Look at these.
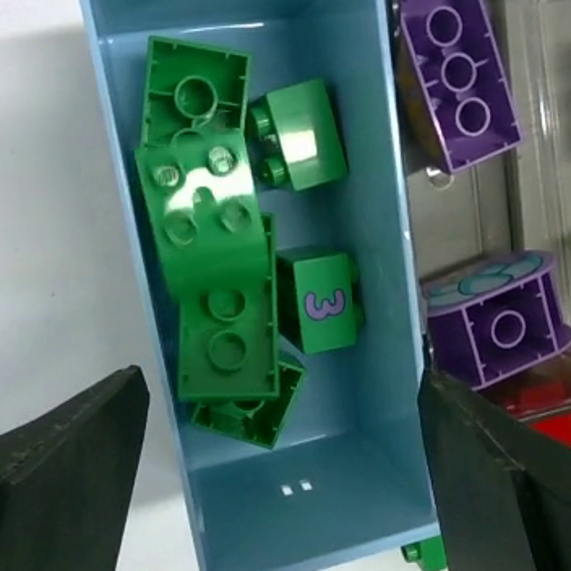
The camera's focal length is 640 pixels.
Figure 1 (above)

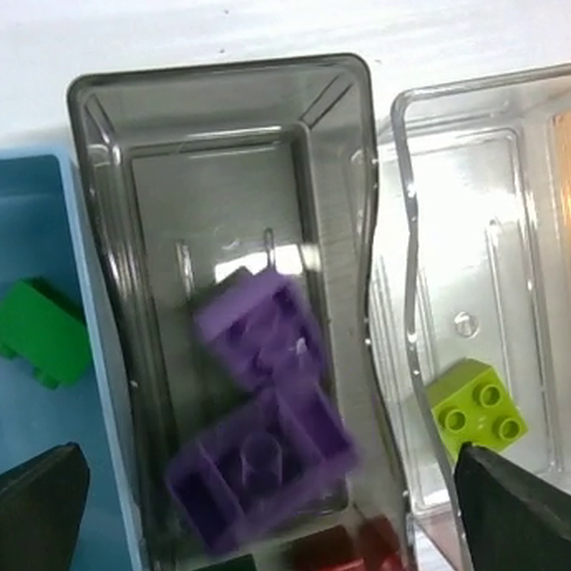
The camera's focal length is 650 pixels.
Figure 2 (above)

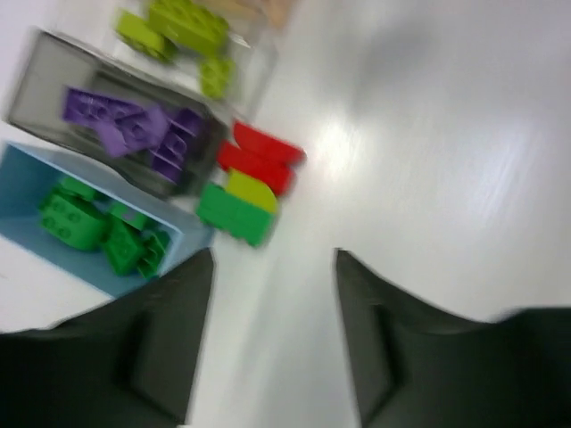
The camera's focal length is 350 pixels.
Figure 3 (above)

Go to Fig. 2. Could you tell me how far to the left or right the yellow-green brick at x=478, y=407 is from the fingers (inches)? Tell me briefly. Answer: 3 inches right, roughly.
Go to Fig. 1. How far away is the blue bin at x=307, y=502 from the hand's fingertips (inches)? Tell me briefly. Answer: 3 inches from the fingertips.
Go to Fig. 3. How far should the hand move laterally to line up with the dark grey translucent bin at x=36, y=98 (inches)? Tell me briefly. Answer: Maybe 8 inches left.
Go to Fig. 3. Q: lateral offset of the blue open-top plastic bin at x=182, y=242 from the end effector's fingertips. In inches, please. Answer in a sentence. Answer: My estimate is 3 inches left.
